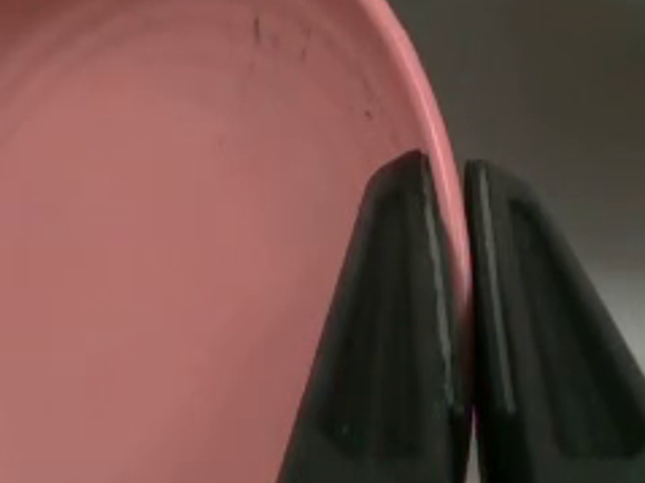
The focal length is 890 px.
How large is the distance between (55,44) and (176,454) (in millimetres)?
86

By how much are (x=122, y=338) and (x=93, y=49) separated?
0.058 meters

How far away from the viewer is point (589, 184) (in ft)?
2.180

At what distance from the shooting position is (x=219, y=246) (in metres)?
0.158

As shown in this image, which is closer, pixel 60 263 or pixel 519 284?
pixel 519 284

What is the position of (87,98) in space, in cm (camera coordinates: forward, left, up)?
(17.9, 4.7, 2.9)

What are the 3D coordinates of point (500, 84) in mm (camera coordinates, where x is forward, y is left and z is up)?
(767, -159, 139)

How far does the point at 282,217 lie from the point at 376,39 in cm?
3.8

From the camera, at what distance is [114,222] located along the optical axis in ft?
0.573

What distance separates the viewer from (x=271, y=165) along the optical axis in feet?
0.490

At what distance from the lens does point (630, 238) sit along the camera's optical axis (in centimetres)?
62.2

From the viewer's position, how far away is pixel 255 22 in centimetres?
15.1

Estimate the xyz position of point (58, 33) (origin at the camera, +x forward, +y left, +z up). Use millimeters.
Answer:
(180, 53, 42)

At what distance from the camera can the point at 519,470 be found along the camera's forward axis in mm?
78

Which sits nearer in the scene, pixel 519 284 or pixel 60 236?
pixel 519 284

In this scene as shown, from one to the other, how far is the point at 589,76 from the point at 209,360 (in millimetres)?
687

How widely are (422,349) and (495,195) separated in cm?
2.8

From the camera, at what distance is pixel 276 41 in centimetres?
14.8

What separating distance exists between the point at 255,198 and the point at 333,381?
0.070m

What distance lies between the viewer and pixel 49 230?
18.4cm
